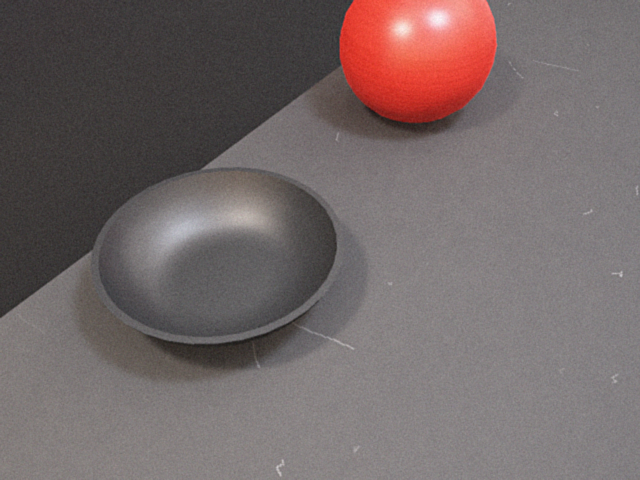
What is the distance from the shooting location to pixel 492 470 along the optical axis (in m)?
0.217

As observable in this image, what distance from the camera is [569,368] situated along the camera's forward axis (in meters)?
0.247

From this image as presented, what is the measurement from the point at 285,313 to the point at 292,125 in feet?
0.483

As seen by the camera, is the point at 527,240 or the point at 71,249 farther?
the point at 71,249

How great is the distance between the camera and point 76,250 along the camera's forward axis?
1.599 feet

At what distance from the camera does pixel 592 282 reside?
0.279 m

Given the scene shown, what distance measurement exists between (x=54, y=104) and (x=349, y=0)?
0.361 metres

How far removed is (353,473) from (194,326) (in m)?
0.085

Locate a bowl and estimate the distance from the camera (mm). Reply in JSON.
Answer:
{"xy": [217, 256], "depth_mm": 286}

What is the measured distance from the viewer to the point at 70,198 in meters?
0.462

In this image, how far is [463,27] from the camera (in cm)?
31.6

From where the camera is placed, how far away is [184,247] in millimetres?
290

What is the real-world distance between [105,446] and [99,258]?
0.240ft

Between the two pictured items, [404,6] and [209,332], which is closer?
[209,332]

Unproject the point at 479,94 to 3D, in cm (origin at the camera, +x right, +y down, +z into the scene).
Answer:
(9.7, -8.8, 39.1)

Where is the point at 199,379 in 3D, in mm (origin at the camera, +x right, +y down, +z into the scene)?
(-46, 53, 244)

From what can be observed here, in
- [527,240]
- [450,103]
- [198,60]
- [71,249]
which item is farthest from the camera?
[198,60]

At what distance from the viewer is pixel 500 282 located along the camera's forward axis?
0.916 feet
